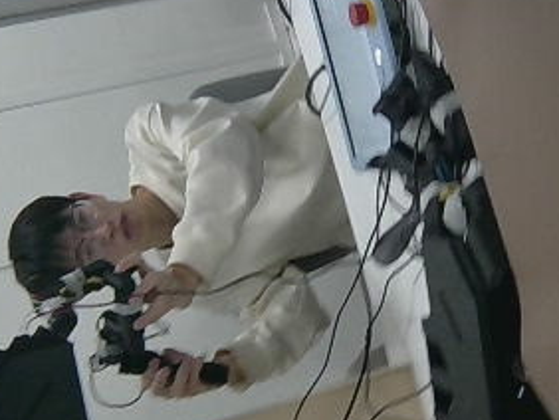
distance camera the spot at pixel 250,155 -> ~1.58 m
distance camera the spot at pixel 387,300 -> ~1.28 m
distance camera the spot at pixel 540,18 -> ~0.56 m
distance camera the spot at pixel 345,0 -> ~1.11 m
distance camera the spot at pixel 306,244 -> ~1.74 m
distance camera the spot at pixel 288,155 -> ~1.72 m
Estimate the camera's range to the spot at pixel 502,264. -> ~0.69 m
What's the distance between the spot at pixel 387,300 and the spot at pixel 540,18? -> ~0.76 m
